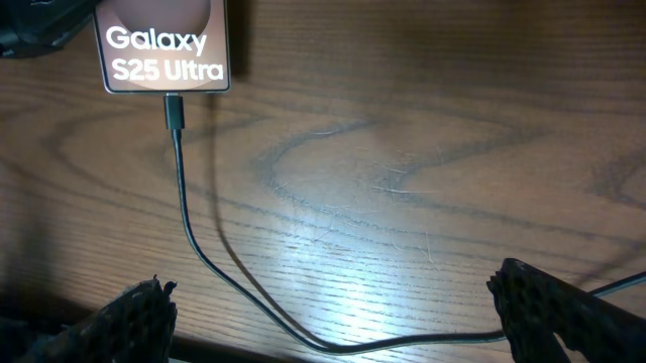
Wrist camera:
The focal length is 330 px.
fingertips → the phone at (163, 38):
0.19 m
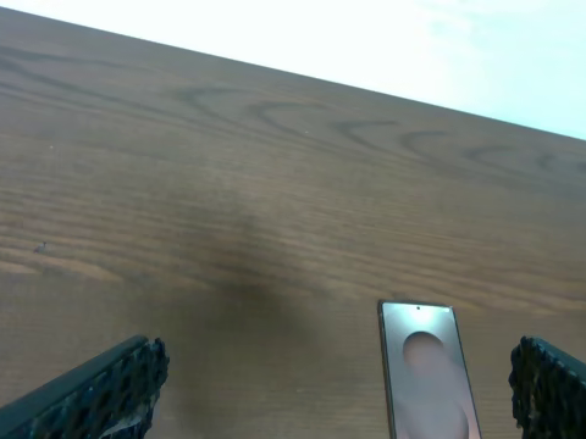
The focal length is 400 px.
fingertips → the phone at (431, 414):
0.27 m
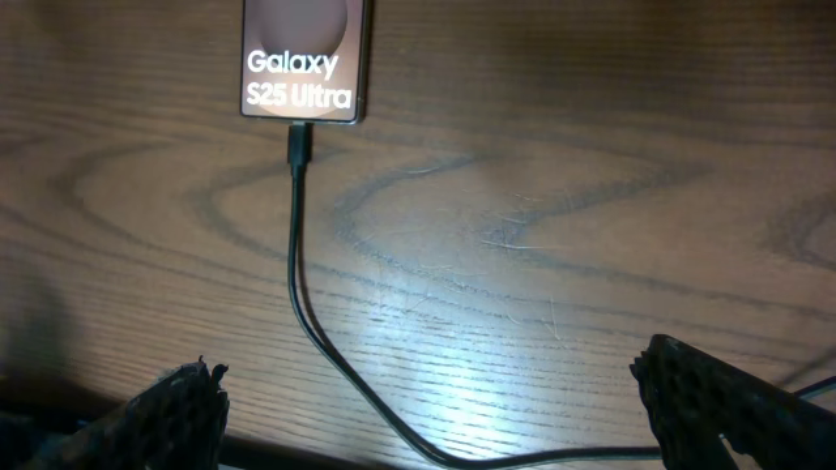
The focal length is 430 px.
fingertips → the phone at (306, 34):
0.22 m
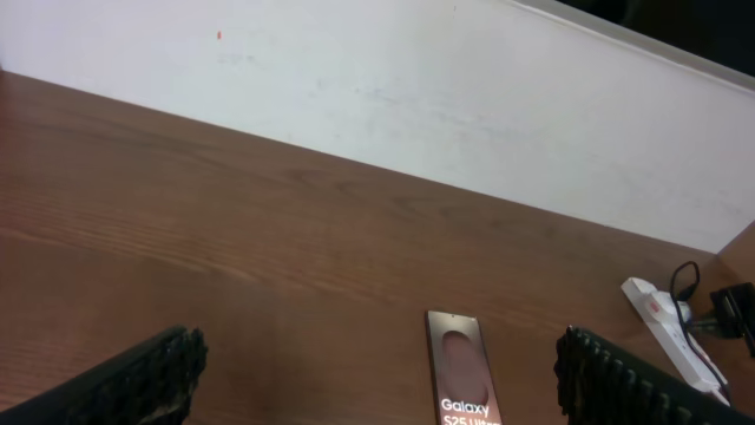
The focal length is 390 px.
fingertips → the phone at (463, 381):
0.41 m
